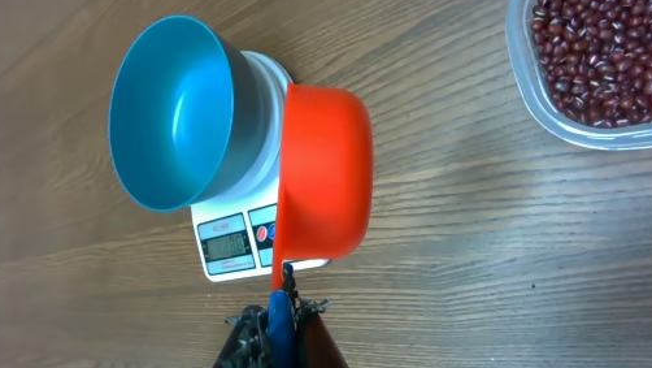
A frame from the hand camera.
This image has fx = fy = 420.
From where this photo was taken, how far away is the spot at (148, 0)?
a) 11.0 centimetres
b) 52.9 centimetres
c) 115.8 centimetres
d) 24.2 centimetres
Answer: b
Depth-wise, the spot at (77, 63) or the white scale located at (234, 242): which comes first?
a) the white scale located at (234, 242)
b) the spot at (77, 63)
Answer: a
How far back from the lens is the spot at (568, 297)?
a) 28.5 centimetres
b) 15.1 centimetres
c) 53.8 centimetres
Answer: a
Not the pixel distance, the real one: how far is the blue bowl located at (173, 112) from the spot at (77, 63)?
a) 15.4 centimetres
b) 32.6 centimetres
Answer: b
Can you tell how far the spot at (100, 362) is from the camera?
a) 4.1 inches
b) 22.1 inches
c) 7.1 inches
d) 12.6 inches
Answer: b
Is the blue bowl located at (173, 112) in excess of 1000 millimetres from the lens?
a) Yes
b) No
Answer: b
